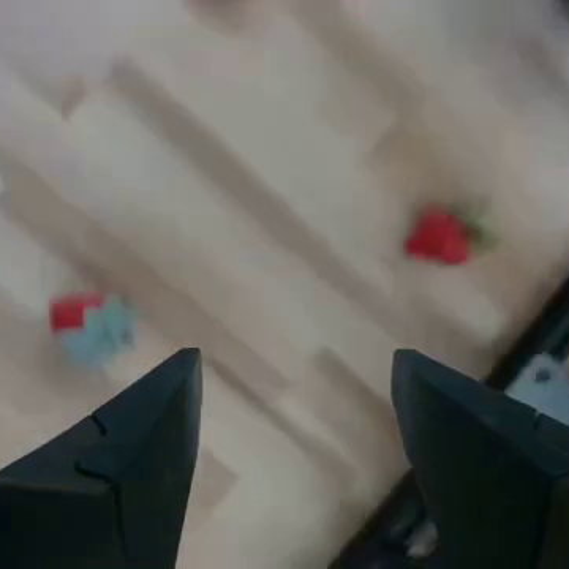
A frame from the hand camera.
Operator: From the camera, how far is the red strawberry at pixel column 441, row 236?
A. 28.0 centimeters
B. 12.8 centimeters
Robot: A.
Operator: Could you work out how far sideways the hand has to go to line up with the red strawberry at pixel column 441, row 236?
A. 8.7 centimeters to the right
B. 8.7 centimeters to the left
Robot: A.
